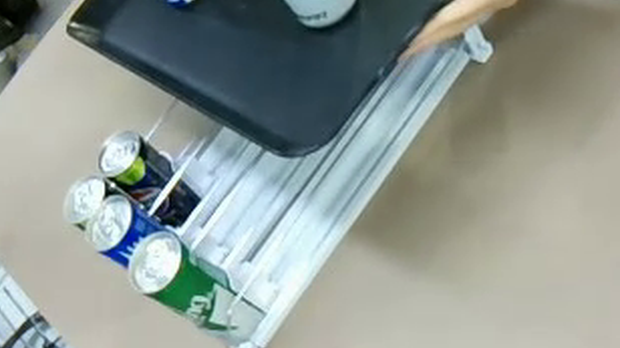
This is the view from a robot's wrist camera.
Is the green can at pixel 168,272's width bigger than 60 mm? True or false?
false
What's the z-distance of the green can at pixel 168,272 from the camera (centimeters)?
54.4 cm
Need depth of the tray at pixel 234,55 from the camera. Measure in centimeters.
59.9 cm
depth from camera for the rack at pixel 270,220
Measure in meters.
0.706 m
